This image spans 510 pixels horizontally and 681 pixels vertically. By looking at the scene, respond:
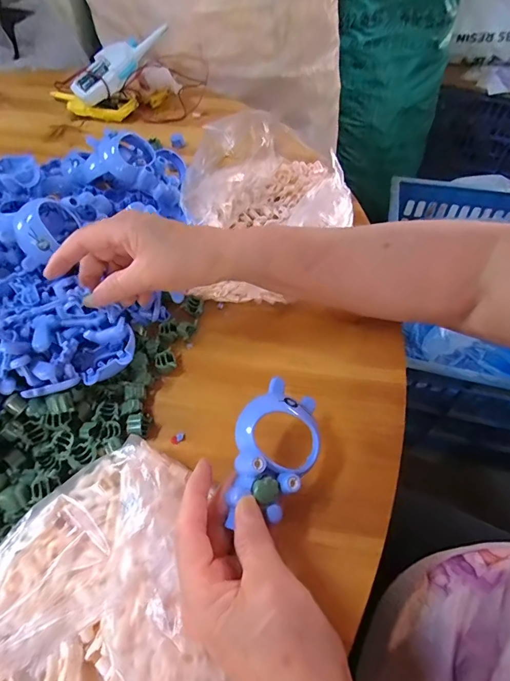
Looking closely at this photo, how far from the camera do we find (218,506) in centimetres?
24.1

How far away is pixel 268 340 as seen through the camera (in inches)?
14.02

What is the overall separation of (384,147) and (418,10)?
1.199ft

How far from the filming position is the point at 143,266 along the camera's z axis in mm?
276

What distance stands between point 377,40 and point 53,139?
1104 millimetres

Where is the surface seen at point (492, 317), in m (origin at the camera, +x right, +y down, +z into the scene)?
(0.187, -0.018, 0.306)

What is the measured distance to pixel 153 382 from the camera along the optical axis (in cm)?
32.8

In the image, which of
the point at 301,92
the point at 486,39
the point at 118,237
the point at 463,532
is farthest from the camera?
the point at 486,39

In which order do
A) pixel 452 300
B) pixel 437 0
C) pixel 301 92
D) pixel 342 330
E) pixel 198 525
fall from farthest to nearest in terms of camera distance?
pixel 437 0, pixel 301 92, pixel 342 330, pixel 452 300, pixel 198 525

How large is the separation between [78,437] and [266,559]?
0.172 m

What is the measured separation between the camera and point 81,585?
0.234 metres

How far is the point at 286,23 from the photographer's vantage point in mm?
656

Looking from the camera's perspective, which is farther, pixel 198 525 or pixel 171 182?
pixel 171 182

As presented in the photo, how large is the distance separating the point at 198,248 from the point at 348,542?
0.738 feet

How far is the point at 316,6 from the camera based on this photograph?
0.682 meters

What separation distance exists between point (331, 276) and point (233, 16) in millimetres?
587

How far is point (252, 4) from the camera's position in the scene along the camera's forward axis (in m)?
0.632

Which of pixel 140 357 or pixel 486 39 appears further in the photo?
pixel 486 39

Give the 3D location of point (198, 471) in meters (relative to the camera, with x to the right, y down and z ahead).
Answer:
(-0.035, 0.081, 0.241)

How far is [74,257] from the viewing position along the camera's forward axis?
0.958 feet

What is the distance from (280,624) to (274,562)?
0.097 ft

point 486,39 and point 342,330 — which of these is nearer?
point 342,330

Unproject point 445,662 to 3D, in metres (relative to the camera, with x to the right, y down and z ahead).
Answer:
(0.138, 0.234, 0.283)
